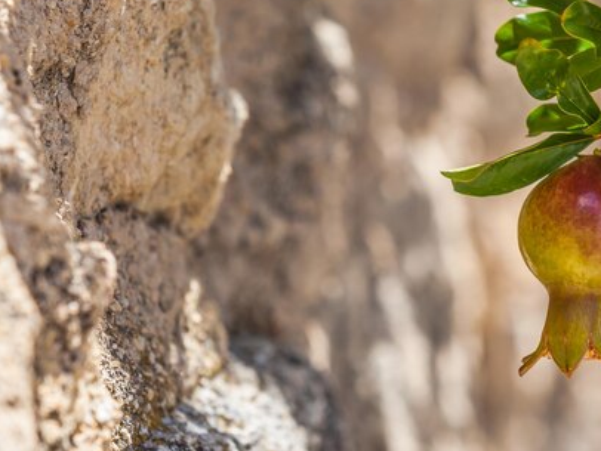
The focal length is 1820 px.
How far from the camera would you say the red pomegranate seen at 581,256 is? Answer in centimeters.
54.0 cm
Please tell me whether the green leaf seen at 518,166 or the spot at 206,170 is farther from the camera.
the spot at 206,170
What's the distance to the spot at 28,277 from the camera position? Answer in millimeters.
491 mm
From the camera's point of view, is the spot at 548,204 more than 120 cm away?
no
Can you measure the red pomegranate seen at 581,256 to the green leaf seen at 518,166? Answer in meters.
0.038 m
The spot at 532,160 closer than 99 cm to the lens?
yes
